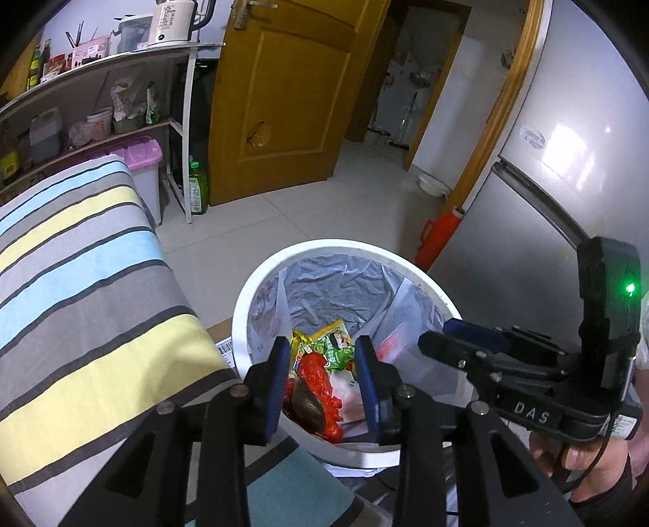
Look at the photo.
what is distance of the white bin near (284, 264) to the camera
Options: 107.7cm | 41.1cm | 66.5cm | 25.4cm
25.4cm
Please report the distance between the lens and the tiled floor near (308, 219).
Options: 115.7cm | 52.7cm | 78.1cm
115.7cm
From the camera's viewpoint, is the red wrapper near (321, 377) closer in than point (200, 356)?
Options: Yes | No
No
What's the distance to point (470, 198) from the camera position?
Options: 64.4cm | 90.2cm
90.2cm
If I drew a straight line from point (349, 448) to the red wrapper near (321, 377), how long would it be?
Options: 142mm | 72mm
142mm
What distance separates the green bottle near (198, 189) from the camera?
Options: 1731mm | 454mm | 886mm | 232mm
886mm
